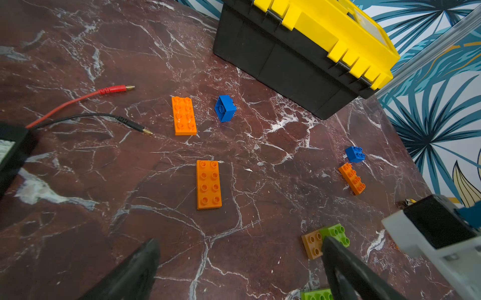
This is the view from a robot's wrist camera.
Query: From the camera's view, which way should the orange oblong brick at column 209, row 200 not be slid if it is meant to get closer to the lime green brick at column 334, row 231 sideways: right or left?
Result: Left
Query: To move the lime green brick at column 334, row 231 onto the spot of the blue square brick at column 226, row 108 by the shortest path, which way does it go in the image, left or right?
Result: Left
